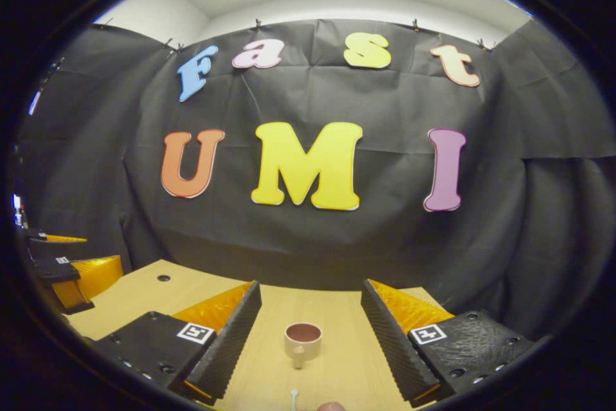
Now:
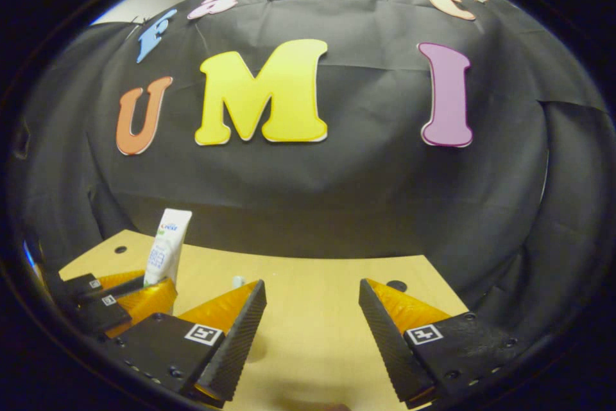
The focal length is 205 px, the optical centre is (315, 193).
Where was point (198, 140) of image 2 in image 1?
[254, 199]
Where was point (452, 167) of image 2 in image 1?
[446, 223]
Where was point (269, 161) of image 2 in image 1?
[315, 221]
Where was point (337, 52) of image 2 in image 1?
[369, 135]
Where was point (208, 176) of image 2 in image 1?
[262, 228]
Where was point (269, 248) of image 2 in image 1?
[306, 284]
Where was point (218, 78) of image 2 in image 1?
[274, 148]
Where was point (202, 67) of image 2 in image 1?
[257, 132]
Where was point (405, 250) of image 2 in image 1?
[408, 284]
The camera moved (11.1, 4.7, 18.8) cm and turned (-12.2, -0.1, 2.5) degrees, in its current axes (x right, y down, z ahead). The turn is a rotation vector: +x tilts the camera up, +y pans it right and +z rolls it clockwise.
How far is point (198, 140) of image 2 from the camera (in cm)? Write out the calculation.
In image 1: (254, 199)
Lens distortion: too large to triangulate
Estimated depth: about 47.1 cm
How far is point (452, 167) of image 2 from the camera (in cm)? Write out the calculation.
In image 1: (446, 223)
Lens distortion: too large to triangulate
Estimated depth: about 42.4 cm
